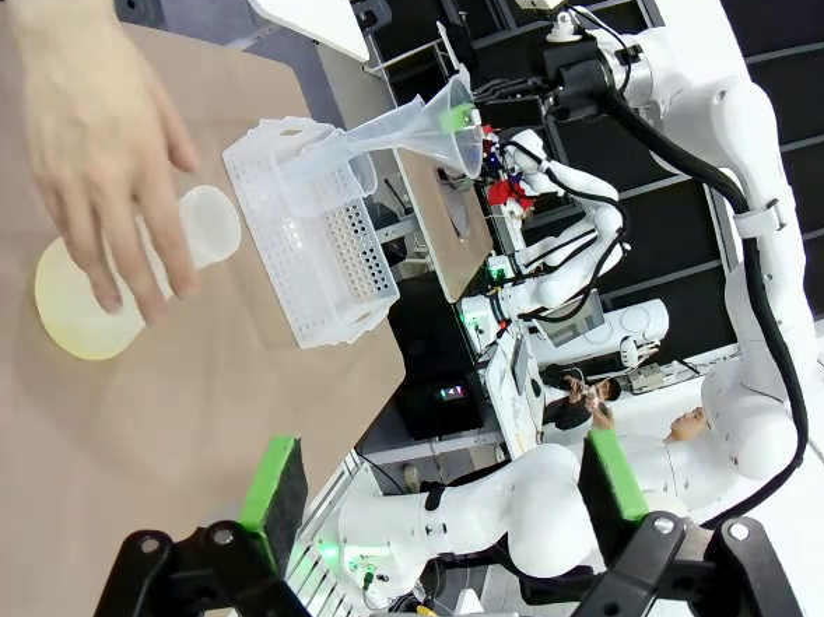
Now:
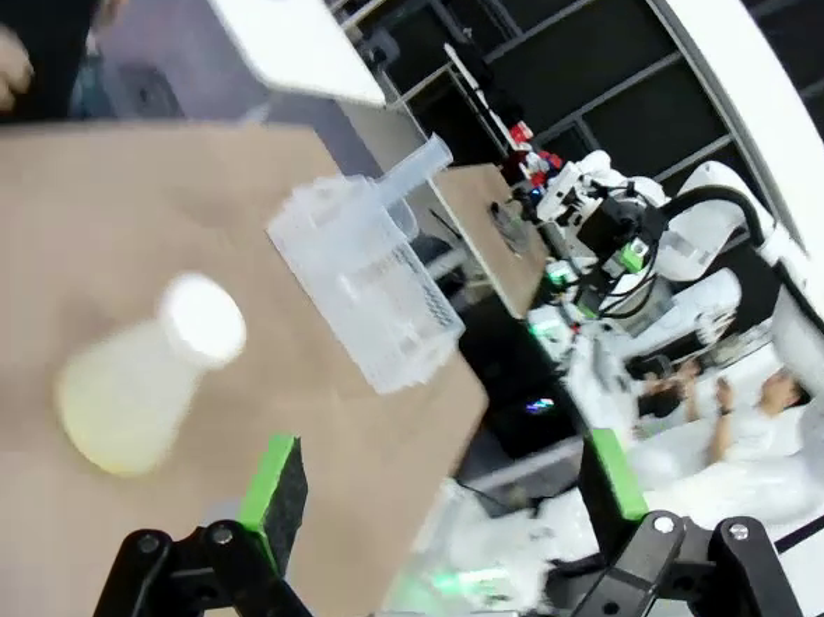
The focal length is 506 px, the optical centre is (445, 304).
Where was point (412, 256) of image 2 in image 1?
[363, 214]
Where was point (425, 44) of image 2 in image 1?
[419, 17]
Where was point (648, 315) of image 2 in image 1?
[576, 326]
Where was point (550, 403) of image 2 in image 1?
[463, 392]
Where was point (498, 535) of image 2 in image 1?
[392, 514]
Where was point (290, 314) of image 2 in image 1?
hidden
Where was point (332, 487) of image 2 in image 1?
[239, 435]
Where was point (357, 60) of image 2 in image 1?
[351, 12]
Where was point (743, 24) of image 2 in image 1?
[736, 71]
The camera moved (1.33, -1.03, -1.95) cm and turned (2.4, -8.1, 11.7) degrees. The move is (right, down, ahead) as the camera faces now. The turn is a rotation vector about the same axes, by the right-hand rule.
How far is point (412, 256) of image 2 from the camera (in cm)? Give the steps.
Same point in image 1: (363, 214)
Lens distortion: small
With the camera's turn undone = (363, 214) rotated by (-2.4, 8.1, -11.7) degrees = (421, 248)
Shift in x = 421 - 412 = 9 px, too small to triangulate
Depth by eye ~ 79.6 cm
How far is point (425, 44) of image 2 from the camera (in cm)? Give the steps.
Same point in image 1: (419, 17)
Lens distortion: too large to triangulate
Depth by eye ~ 469.4 cm
